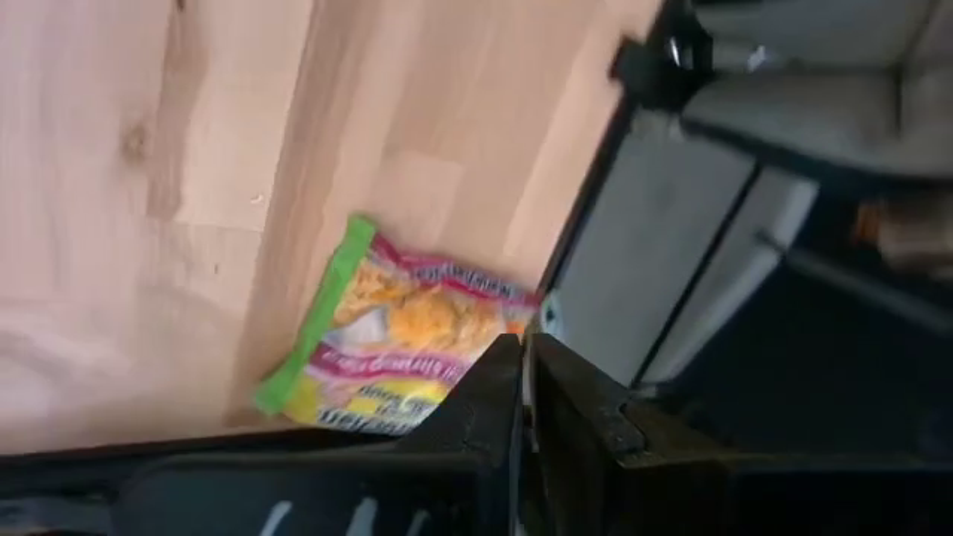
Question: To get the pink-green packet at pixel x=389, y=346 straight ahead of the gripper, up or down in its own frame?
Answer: down

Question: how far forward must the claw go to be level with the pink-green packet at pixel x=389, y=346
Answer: 13.4 centimetres

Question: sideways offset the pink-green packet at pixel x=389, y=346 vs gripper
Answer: left 6.0 centimetres

